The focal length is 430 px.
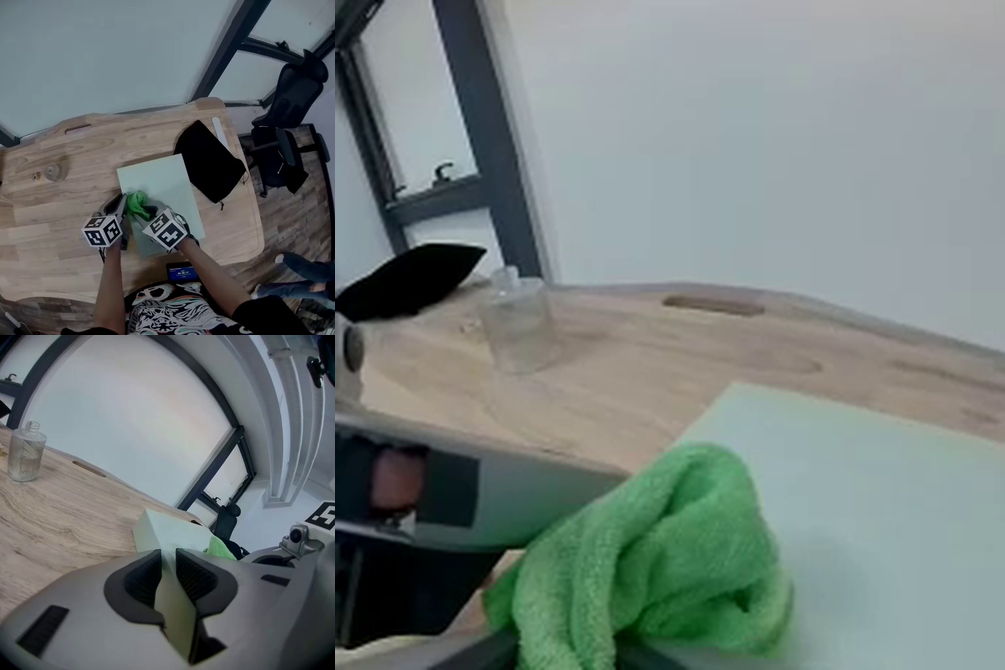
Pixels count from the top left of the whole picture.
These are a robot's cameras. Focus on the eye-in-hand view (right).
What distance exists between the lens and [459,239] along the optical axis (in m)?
1.413

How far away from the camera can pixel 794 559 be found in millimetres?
122

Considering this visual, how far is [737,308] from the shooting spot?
466mm

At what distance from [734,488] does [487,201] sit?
1241 millimetres

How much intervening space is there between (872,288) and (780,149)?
11.15 inches

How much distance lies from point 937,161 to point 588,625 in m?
0.770

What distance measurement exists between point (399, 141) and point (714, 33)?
1.353m

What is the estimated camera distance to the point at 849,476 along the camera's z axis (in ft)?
0.501

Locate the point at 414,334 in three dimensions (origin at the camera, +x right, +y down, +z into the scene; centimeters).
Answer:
(-35.3, -1.3, 54.0)

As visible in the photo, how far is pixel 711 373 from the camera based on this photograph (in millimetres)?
346

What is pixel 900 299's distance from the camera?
748 millimetres

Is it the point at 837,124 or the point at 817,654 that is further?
the point at 837,124

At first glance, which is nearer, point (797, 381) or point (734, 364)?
point (797, 381)

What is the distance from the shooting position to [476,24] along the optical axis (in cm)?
97.1

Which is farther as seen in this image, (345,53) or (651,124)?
(345,53)

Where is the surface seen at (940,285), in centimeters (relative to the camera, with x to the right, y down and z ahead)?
(44.4, -9.3, 69.6)

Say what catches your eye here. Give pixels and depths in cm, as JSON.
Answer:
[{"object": "cloth", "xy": [623, 582], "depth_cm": 9.1}]

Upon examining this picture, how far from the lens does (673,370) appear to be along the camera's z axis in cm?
35.6
